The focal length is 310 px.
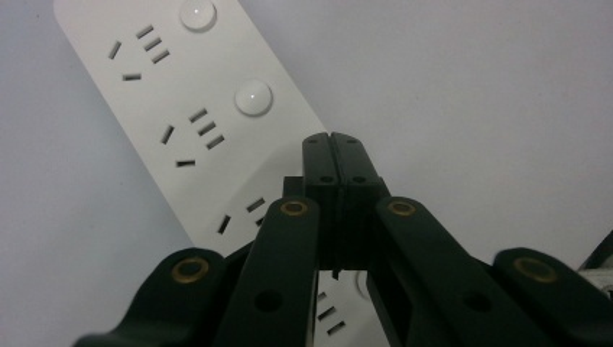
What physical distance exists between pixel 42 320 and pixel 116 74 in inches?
4.85

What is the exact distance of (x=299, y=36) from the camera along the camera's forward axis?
15.8 centimetres

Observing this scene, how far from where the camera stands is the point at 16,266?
152mm

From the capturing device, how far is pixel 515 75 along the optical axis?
6.01 inches

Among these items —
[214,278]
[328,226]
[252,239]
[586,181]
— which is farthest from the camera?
[586,181]

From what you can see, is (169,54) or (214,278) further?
(169,54)

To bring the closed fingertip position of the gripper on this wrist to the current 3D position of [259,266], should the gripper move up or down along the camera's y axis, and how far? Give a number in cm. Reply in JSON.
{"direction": "down", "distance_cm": 2.2}

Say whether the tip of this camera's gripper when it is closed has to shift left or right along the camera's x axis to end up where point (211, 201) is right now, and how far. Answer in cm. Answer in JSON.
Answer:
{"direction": "left", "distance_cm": 4.2}

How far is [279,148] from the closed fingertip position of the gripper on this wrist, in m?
0.022

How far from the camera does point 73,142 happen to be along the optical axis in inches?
6.17

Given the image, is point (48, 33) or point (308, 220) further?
point (48, 33)

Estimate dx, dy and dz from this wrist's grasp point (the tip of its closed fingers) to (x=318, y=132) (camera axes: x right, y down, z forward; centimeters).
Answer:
(0.0, -1.2, 1.6)

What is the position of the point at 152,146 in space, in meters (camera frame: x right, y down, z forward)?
(-0.061, -0.011, 0.124)

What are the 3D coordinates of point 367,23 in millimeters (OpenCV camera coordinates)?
(31, -75, 157)

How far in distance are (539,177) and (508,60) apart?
0.059m

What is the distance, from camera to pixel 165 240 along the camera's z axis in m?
0.151

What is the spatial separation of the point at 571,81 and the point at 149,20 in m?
0.196

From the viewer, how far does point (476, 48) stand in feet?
0.507

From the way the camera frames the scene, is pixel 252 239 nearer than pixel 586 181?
Yes

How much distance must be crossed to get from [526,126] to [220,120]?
0.143 m

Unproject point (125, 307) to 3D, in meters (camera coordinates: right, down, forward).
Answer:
(-0.087, 0.064, 0.149)

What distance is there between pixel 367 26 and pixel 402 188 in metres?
0.083

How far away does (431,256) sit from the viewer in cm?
6.1

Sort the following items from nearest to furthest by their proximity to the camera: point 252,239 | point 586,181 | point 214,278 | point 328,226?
point 214,278, point 328,226, point 252,239, point 586,181

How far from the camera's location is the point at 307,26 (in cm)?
15.8

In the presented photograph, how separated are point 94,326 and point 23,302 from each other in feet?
0.121

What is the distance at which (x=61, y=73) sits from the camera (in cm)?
16.0
